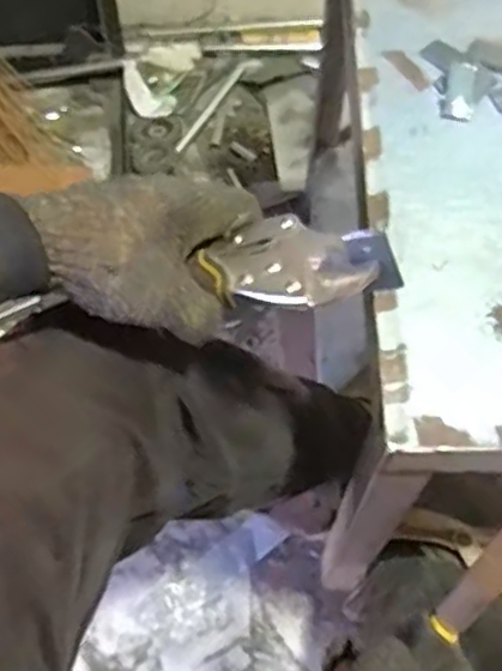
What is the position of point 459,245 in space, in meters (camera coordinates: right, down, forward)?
(0.153, -0.066, 0.561)

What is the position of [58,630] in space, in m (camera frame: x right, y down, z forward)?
(-0.105, 0.162, 0.433)

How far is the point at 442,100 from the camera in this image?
616 millimetres

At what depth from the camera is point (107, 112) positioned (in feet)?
4.120

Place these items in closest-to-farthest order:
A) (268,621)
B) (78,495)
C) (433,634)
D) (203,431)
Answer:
1. (433,634)
2. (78,495)
3. (203,431)
4. (268,621)

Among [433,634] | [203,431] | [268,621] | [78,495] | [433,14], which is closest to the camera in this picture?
[433,634]

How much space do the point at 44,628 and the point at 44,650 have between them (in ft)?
0.040

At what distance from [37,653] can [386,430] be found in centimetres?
23.8

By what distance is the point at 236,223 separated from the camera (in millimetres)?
457

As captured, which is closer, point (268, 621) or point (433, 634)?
point (433, 634)

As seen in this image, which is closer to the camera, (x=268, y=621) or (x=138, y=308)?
(x=138, y=308)

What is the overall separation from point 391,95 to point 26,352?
363 mm

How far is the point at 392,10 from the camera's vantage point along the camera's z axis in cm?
67.3

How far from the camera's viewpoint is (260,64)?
1.295 meters

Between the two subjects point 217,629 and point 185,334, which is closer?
point 185,334

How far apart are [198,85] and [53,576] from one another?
1023 mm

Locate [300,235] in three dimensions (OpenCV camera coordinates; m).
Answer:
(0.029, -0.059, 0.454)

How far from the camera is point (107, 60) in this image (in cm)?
125.9

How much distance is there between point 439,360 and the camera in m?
0.515

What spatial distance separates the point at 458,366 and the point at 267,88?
88.9cm

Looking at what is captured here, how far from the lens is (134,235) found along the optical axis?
41.2cm

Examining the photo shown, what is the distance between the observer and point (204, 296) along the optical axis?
1.412 ft

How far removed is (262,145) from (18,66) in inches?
16.16
